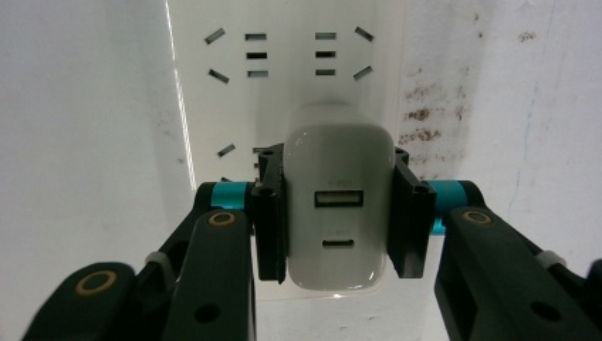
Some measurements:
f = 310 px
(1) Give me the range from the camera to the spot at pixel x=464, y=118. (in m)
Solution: 0.156 meters
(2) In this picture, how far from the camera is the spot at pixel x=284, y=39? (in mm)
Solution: 111 millimeters
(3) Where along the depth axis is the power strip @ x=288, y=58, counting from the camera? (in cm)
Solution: 11.3 centimeters
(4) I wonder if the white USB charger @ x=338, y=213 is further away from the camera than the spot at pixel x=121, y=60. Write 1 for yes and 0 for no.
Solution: 0
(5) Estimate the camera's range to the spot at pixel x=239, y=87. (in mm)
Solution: 115 millimeters
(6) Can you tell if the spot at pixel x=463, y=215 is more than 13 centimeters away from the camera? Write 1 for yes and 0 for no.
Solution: 0
